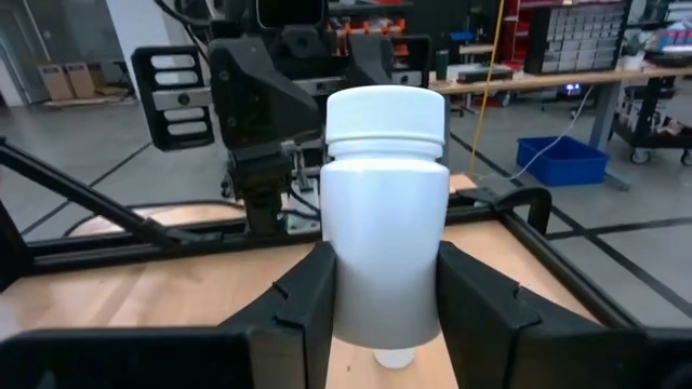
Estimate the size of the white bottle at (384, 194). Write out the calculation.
Real size ≈ 7.1 cm
Edges: (384, 85), (384, 349)
Size in the image = 349 - 85 = 264 px
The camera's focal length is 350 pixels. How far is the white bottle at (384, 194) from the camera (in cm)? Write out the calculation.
Distance from the camera = focal length · real size / size in the image = 350 · 7.1 / 264 = 9.4 cm
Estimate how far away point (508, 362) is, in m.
0.06
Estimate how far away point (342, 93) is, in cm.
9.8
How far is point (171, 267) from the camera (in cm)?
49.5
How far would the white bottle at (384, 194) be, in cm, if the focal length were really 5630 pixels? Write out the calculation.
Distance from the camera = focal length · real size / size in the image = 5630 · 7.1 / 264 = 151.4 cm
